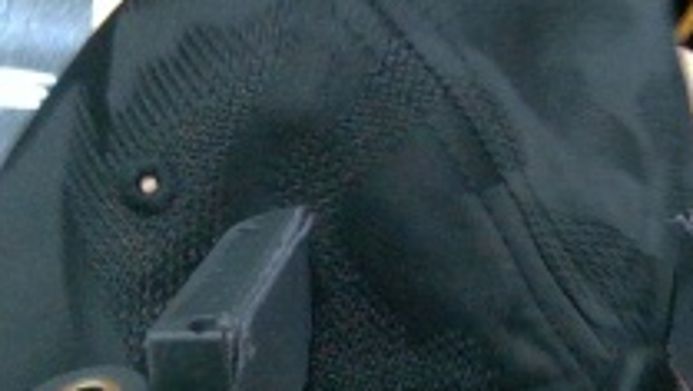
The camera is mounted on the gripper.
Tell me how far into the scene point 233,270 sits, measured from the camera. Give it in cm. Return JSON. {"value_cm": 8.6}
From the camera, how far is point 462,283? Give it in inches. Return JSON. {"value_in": 5.0}
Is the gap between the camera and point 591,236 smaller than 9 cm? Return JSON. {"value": false}
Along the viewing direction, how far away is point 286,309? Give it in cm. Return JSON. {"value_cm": 9.1}
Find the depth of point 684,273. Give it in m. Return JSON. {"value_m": 0.100}
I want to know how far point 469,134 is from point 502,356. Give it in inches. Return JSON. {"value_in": 1.6}
